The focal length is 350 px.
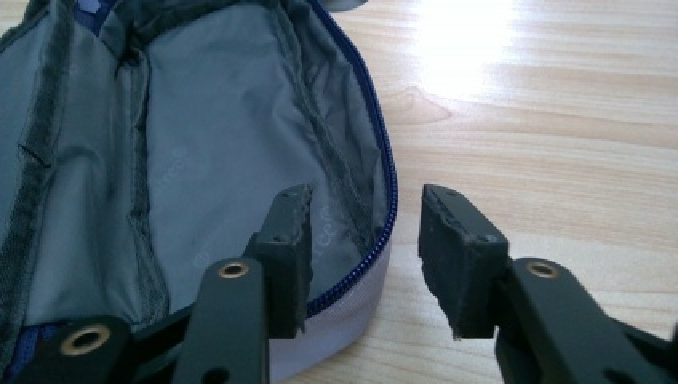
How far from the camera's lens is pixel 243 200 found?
6.19 inches

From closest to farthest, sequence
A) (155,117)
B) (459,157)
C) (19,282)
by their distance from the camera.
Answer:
(19,282) → (459,157) → (155,117)

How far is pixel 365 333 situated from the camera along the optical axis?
0.13 metres

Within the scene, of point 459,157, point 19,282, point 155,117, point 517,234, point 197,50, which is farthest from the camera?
point 197,50

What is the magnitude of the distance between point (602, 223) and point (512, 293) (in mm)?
109

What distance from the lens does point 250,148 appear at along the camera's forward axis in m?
0.17

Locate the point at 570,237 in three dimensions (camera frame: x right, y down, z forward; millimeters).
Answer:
(96, 19, 143)

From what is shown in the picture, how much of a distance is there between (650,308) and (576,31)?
0.15m

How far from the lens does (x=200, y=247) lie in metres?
0.15

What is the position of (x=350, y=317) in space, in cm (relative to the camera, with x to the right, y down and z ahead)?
(0.3, 3.4, 9.5)

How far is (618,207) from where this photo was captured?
0.15m

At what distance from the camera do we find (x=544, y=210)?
0.15m

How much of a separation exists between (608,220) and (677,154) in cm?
5.0

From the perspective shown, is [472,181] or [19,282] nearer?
[19,282]

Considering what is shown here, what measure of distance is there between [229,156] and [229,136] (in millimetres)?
12

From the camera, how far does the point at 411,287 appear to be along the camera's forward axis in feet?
0.46

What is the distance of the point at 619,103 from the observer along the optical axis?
0.17m

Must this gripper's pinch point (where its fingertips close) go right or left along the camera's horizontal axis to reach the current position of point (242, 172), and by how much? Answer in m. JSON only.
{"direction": "left", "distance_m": 0.055}

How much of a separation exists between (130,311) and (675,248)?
0.21 metres

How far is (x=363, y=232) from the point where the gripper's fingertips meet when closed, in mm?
14

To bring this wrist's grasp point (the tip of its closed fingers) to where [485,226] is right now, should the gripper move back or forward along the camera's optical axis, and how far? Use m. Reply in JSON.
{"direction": "back", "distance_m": 0.036}

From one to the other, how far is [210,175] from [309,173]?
0.05 meters

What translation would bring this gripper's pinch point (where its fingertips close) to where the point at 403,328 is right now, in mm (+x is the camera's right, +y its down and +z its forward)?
(16, 46, 21)

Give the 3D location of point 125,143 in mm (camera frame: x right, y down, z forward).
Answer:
(-108, -25, 175)

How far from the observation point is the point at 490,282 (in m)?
0.07

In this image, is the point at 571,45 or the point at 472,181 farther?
the point at 571,45

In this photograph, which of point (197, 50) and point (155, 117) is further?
point (197, 50)
